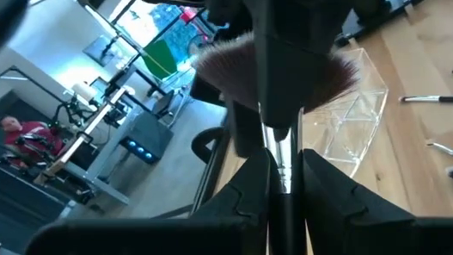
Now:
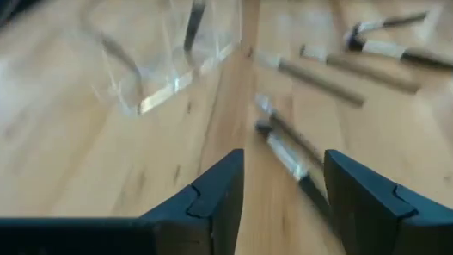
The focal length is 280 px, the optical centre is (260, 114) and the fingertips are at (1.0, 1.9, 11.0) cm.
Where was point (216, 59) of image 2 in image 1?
[377, 122]
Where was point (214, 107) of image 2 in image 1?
[400, 171]
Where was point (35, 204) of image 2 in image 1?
out of view
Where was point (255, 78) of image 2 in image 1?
[422, 123]
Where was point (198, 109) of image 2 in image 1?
[387, 176]
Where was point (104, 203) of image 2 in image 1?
out of view
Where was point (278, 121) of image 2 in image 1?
out of view
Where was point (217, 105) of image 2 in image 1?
[403, 169]
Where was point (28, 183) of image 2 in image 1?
out of view
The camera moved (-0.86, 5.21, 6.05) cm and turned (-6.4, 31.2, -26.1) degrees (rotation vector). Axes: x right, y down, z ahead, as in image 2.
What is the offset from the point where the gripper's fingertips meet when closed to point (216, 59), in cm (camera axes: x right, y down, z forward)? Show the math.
Same point in image 1: (377, 122)
Lens distortion: small
Corrected for the turn = (377, 122) rotated by (6.4, -31.2, 26.1) degrees = (215, 105)
Disparity in y = 105 - 59 = 46 px
Pixels from centre = 105 - 114 = -9 px
Depth = (focal length * move down - pixels from centre * move ahead) / disparity = (280 * 5.21 - (-9) * 6.05) / 46 = (1458.8 - (-54.45)) / 46 = 1513.25 / 46 = 32.9 cm
Right of the camera = (x - centre x) * depth / focal length = (216 - 260) * 32.9 / 280 = -5.2 cm
Down from the camera = (y - centre y) * depth / focal length = (59 - 114) * 32.9 / 280 = -6.5 cm
Offset = (right, down, depth) - fingertips = (-5.2, -6.5, 32.9) - (1.0, 1.9, 11.0) = (-6.2, -8.4, 21.9) cm
Would the fingertips close on that exact spot? no
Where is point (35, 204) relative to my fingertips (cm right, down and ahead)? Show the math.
Same point in image 1: out of view, so can't triangulate
Estimated depth ~ 20.0 cm
Right of the camera ~ -16.3 cm
Down from the camera ~ 6.5 cm
Offset = (right, down, depth) - fingertips = (-16.3, 6.5, 20.0) - (1.0, 1.9, 11.0) = (-17.3, 4.6, 9.0) cm
Would the fingertips close on that exact spot? no
